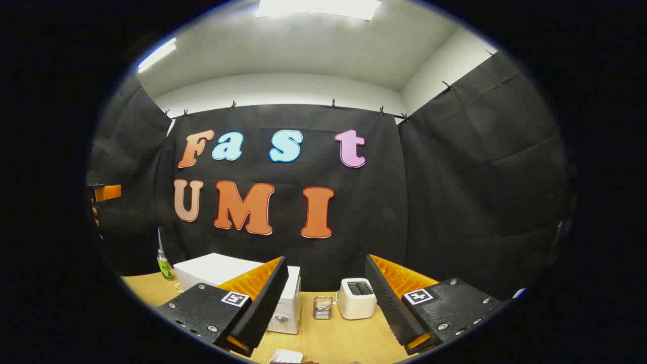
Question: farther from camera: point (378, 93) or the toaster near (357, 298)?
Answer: point (378, 93)

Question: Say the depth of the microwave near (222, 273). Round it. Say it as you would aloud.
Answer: thirty-six centimetres

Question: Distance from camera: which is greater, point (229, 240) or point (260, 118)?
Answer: point (260, 118)

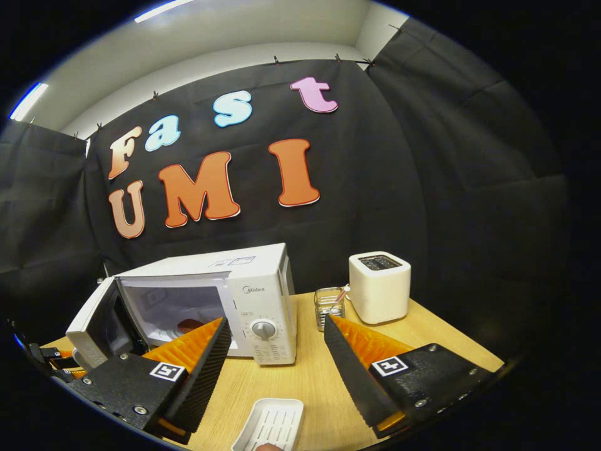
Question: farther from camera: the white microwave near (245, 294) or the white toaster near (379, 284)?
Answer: the white toaster

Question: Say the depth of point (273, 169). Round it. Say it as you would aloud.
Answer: sixty-eight centimetres

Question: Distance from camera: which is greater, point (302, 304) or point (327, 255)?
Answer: point (327, 255)

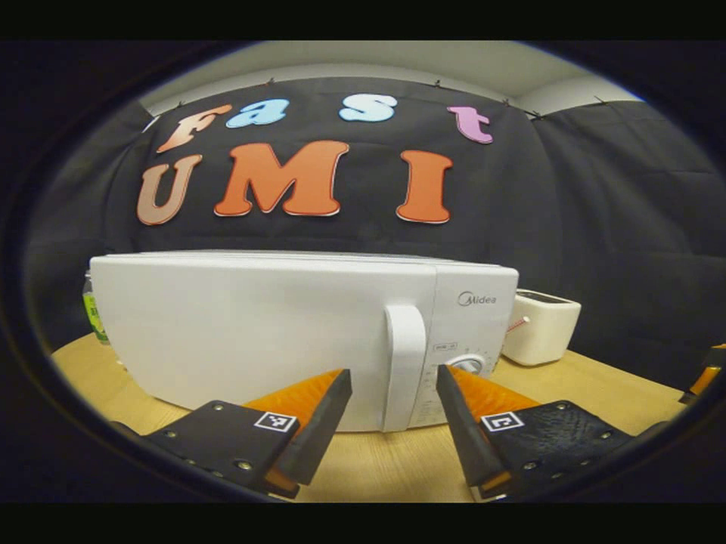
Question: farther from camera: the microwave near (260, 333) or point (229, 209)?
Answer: point (229, 209)

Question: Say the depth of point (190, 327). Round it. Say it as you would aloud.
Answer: sixteen centimetres

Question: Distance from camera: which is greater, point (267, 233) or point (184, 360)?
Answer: point (267, 233)

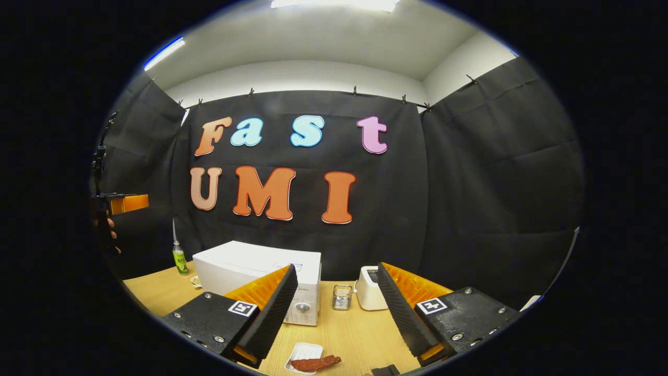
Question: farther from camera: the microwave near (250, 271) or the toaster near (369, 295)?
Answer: the toaster

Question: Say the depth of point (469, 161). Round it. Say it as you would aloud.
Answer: sixty-three centimetres

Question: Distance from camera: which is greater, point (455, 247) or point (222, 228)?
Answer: point (222, 228)

